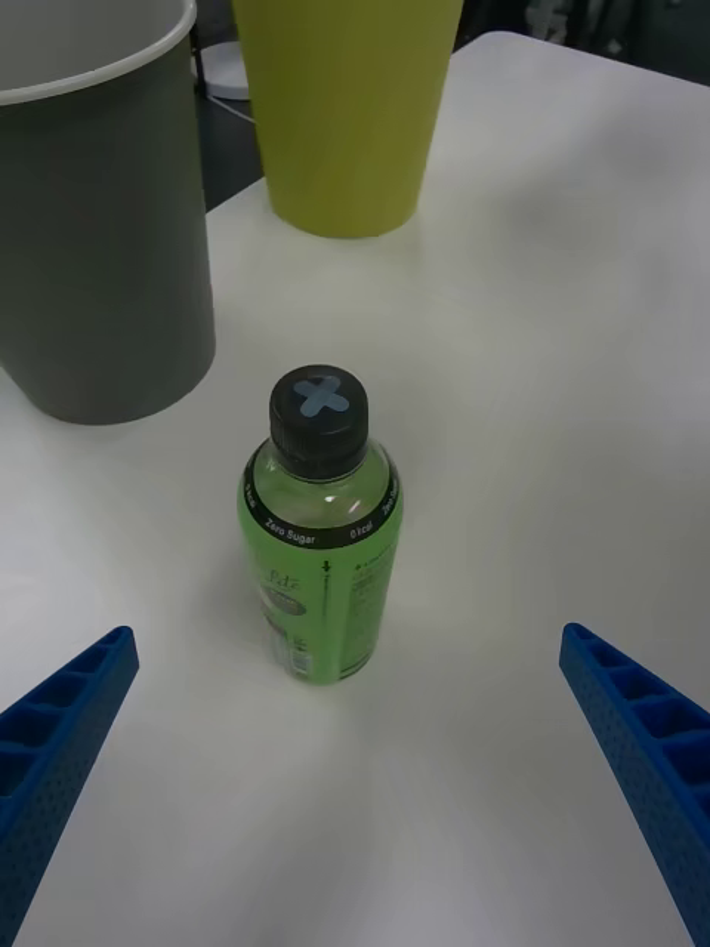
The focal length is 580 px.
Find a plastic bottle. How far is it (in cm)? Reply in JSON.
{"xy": [317, 563], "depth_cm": 20.0}
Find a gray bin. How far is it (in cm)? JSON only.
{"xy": [96, 238], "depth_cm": 31.1}
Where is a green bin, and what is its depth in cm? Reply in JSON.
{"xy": [348, 104], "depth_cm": 46.0}
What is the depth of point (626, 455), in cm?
43.0
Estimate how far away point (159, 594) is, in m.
0.356
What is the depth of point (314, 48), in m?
0.423
